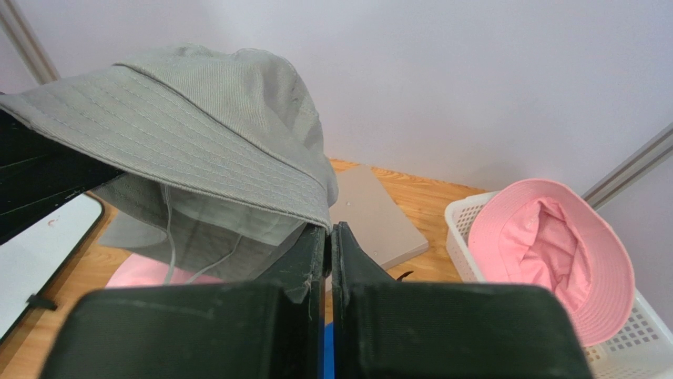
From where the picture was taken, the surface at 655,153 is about 0.62m away.
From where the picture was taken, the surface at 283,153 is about 0.16m away.
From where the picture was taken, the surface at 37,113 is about 0.13m away.
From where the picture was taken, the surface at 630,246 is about 0.66m away.
